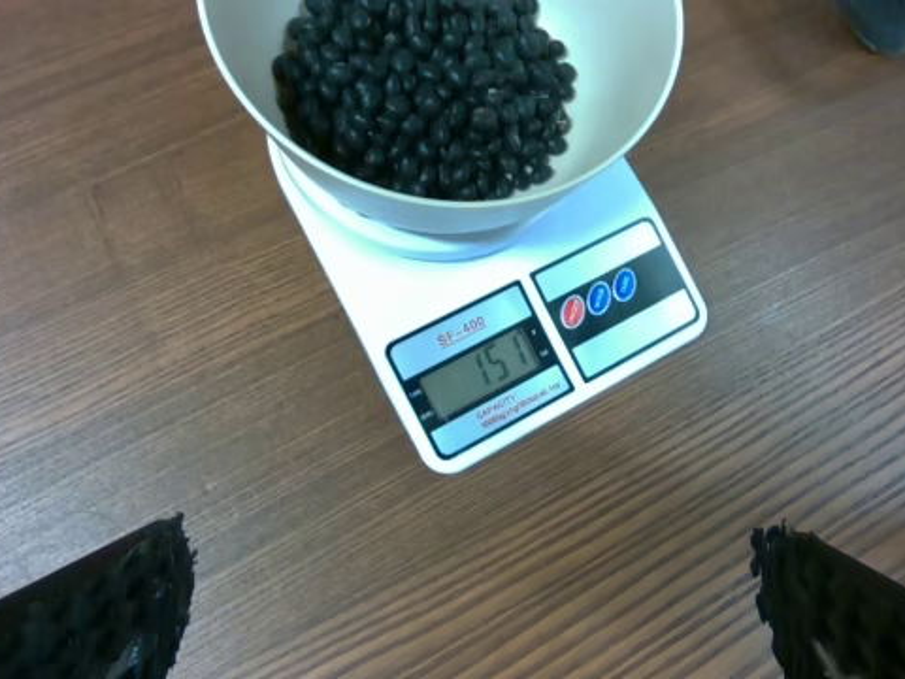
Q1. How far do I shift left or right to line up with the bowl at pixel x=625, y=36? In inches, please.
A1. 2.2 in to the right

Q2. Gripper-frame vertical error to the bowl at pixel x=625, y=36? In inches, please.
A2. 2.9 in up

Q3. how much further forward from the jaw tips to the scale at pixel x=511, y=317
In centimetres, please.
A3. 17.9 cm

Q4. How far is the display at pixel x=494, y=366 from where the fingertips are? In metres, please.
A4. 0.176 m

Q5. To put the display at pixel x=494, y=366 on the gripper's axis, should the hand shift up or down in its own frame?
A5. down

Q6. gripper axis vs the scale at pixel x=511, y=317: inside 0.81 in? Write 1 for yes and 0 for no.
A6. 0

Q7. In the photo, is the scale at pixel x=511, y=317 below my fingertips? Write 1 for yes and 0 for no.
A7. 0

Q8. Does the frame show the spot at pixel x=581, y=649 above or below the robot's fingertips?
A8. below

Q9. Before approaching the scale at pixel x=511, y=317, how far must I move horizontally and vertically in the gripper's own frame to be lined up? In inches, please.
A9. 0.4 in to the right and 1.5 in down

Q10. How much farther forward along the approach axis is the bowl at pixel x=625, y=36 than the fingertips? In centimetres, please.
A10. 20.8 cm

